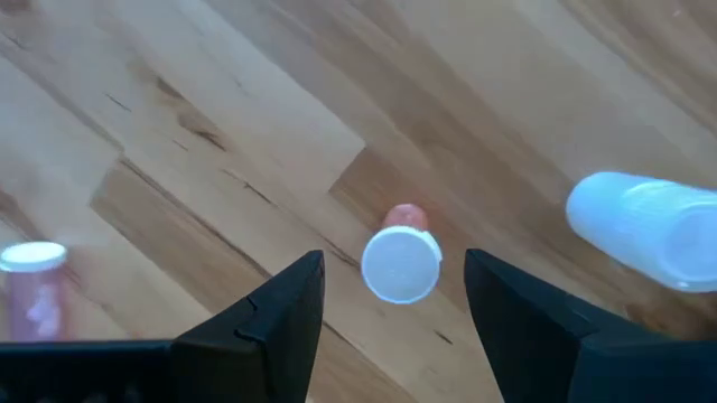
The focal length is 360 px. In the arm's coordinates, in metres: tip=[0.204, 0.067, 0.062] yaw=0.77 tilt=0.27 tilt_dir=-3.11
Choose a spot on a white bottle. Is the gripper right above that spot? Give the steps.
White bottle: pixel (650, 228)
Going straight down, the gripper lands at: (403, 252)
Gap right in the picture ≈ 0.077 m
Gap up in the picture ≈ 0.010 m
Picture right, in the arm's axes = (cos(yaw), sin(yaw)) = (cos(0.77), sin(0.77)) = (0.718, 0.696)
Picture up, in the arm's axes = (-sin(yaw), cos(yaw)) = (-0.696, 0.718)
Move = gap right · picture right + gap up · picture up = 0.077 · (0.718, 0.696) + 0.010 · (-0.696, 0.718) = (0.048, 0.061) m
Goal = tip + move = (0.204, 0.067) + (0.048, 0.061) = (0.252, 0.128) m
Length of the move = √(0.048² + 0.061²) = 0.078 m
Lined up (within 0.02 m)? 0.078 ≥ 0.02, so no
